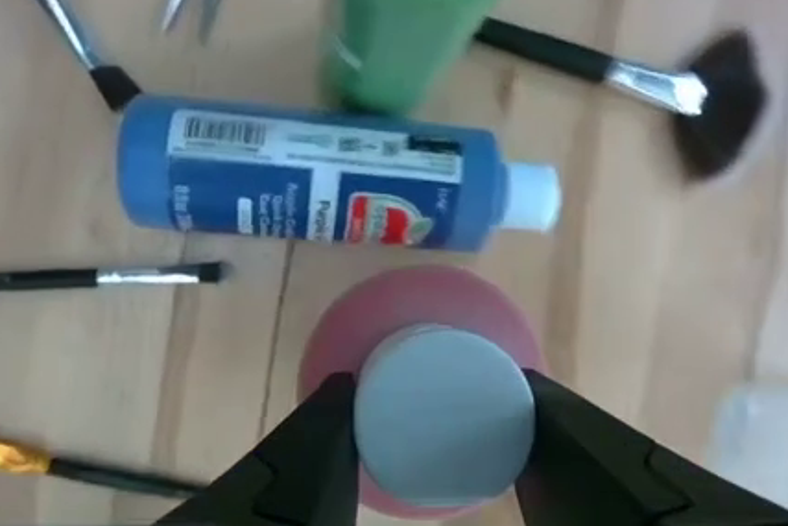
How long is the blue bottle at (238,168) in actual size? 16.3 centimetres
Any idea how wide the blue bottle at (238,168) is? 4.5 centimetres
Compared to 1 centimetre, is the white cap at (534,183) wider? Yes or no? yes
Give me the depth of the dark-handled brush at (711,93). 27.4 centimetres
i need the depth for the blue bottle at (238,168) 20.6 centimetres
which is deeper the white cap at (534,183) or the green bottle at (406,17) the white cap
